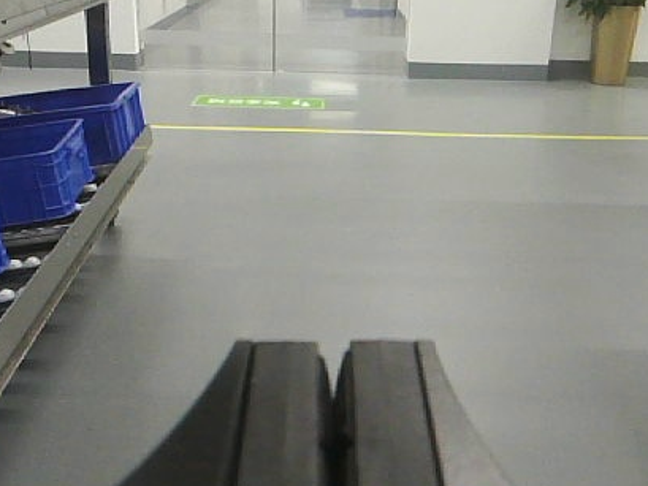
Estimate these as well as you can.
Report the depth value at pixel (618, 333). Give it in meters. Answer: ~2.06 m
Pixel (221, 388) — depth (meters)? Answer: ~0.11 m
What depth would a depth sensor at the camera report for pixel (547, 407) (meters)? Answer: ~1.76 m
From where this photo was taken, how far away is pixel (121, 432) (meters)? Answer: ~1.65 m
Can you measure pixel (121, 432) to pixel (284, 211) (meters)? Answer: ~1.28 m
